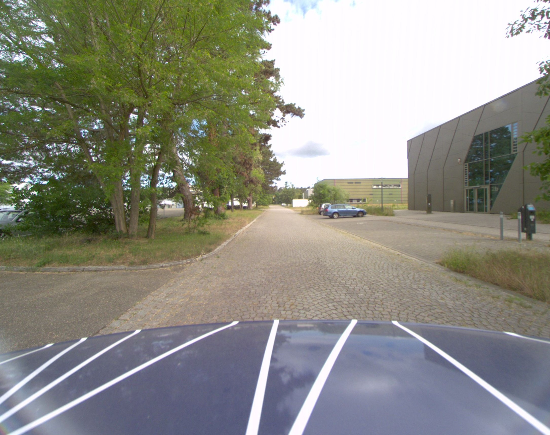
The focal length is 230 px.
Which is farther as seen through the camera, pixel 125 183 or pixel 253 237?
pixel 253 237

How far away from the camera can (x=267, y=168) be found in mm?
37269

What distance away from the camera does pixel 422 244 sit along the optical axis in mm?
9431

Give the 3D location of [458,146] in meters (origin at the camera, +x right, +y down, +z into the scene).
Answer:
(19.04, -7.39, 23.28)

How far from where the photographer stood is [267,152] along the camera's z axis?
3922 cm

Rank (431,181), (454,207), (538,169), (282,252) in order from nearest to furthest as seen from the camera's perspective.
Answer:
(538,169) < (282,252) < (454,207) < (431,181)

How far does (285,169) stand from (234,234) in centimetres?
3813

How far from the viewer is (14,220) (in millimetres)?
9463

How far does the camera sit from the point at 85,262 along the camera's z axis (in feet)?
20.3

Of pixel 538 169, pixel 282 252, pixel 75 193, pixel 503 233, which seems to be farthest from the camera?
pixel 503 233

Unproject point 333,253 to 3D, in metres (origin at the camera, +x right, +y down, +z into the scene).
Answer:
(1.95, 1.19, 7.74)

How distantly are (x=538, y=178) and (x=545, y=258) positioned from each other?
2981 millimetres

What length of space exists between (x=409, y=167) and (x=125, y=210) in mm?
34227

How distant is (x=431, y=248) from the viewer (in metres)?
8.70

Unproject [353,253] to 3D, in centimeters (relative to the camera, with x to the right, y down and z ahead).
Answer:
(266, 119, 780)

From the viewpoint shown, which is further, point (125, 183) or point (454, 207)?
point (454, 207)

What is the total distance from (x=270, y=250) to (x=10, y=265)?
23.3 ft

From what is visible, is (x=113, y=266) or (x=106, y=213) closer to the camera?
(x=113, y=266)

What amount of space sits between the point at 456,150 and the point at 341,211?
13804 millimetres

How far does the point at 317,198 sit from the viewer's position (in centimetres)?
3480

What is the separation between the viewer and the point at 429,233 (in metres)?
12.0

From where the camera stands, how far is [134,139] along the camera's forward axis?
3.55m

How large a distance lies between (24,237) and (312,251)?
997cm
